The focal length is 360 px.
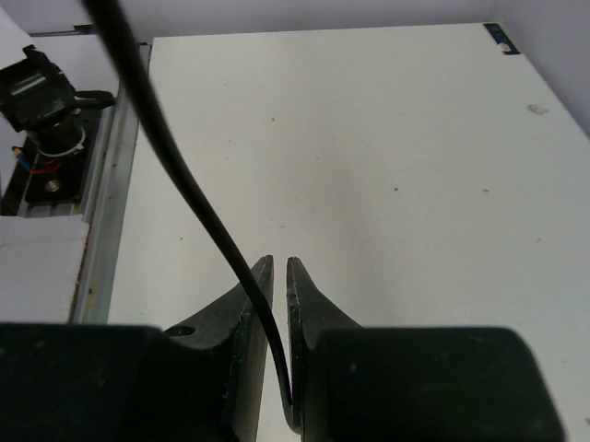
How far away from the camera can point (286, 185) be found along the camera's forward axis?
49.8 centimetres

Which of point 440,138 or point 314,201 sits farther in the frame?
point 440,138

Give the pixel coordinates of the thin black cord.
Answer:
(198, 207)

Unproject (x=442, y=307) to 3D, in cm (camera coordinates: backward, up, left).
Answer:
(-40.9, -9.2, -16.8)

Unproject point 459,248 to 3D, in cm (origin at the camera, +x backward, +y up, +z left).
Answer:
(-45.0, -2.7, -20.6)

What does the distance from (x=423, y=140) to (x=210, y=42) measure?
1.425ft

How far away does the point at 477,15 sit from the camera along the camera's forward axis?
0.750 meters

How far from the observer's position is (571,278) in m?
0.431

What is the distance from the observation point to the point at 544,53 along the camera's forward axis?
64.0 centimetres

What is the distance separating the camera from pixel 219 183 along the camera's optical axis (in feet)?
1.633

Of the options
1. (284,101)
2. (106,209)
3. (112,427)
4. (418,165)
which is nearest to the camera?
(112,427)

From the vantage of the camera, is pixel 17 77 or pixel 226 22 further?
pixel 226 22

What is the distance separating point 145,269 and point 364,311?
26.0 centimetres

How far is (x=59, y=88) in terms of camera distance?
434 mm

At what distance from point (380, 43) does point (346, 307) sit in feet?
1.742

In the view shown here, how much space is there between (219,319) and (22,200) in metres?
0.528

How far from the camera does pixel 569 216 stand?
480mm

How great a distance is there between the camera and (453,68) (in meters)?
0.648
